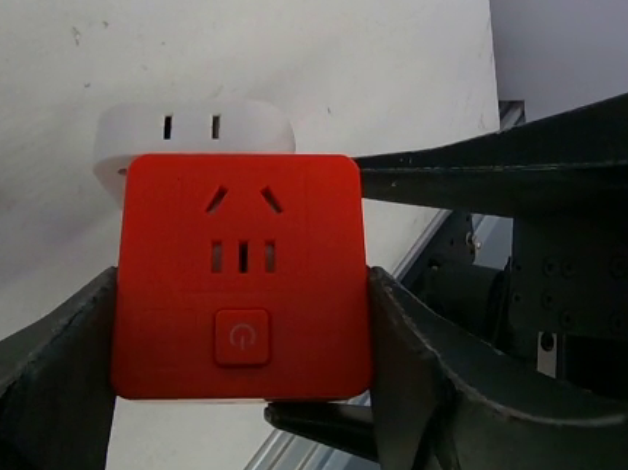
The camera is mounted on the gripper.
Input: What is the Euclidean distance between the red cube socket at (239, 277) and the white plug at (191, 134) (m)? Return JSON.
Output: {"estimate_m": 0.041}
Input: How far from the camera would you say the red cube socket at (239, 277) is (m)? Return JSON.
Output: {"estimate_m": 0.134}
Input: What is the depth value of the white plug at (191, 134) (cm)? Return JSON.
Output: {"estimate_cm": 15.0}
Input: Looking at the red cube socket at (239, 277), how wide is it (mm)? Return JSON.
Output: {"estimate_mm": 58}
